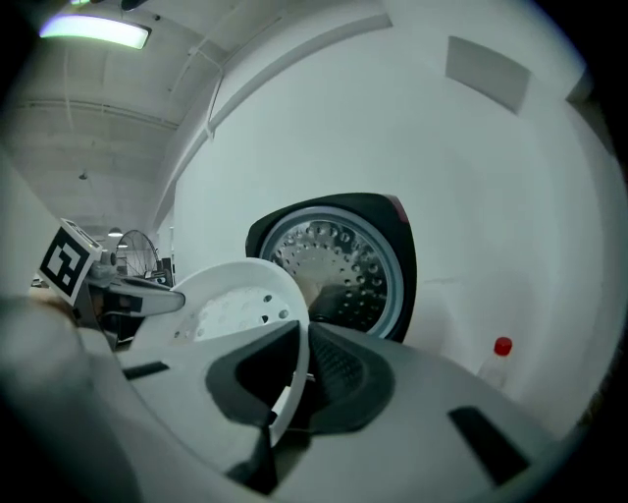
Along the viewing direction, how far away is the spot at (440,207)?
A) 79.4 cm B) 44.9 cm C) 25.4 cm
C)
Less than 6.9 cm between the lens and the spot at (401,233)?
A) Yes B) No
B)
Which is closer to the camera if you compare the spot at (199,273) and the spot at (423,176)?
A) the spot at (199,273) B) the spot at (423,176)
A)
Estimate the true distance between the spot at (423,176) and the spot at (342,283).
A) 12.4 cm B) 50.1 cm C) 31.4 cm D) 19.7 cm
C)
